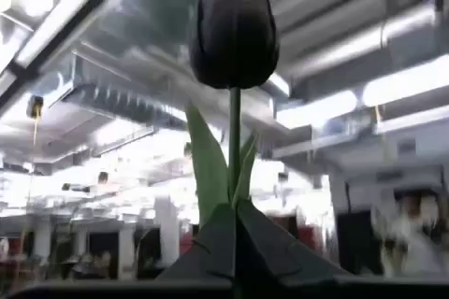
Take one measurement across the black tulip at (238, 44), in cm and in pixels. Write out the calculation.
True span ≈ 3.1 cm
Endpoints: (190, 44), (279, 44)
Apparent span = 279 − 190 = 89 px
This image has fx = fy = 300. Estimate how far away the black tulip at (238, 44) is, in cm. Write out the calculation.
Distance from the camera = focal length × true span / apparent span = 300 × 3.1 / 89 = 10.4 cm
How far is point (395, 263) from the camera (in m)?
2.92
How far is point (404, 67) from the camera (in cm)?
256.9
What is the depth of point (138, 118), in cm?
321.8
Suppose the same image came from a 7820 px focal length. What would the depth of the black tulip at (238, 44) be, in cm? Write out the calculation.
Distance from the camera = focal length × true span / apparent span = 7820 × 3.1 / 89 = 272.4 cm
